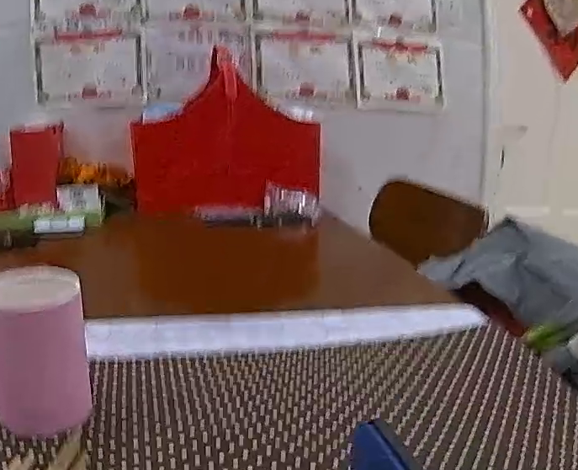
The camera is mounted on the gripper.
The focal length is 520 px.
> The surface at (8,63) nearer to the lens than the surface at (299,4)? True or false?
True.
> Of the surface at (253,290) and the surface at (204,208), which lies nearer to the camera?
surface at (253,290)
> distance from camera to the surface at (133,60), in metres? Number only.
1.35
> Quick one: depth of the surface at (109,159), in metres? Number only.
1.38
> Please give distance of the surface at (253,290) from the surface at (401,238). I need it in metres. Number only.
0.67
